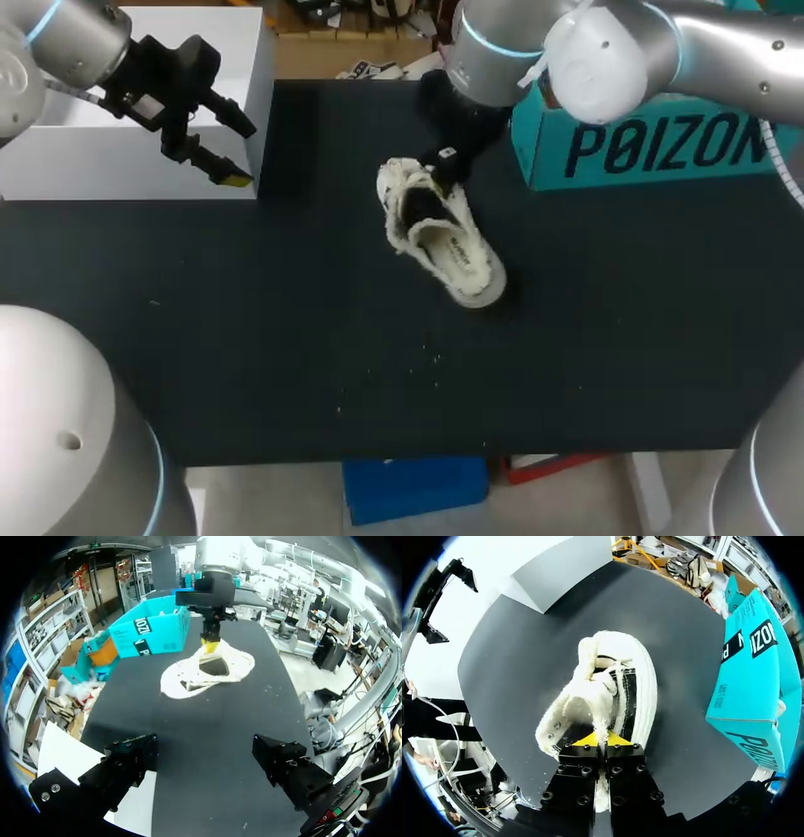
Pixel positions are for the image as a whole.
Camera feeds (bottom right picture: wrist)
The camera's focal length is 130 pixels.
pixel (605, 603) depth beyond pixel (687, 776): 77 millimetres
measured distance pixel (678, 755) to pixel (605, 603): 340 millimetres
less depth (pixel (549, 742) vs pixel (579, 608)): pixel (549, 742)
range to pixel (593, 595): 259 millimetres
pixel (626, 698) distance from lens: 136 millimetres
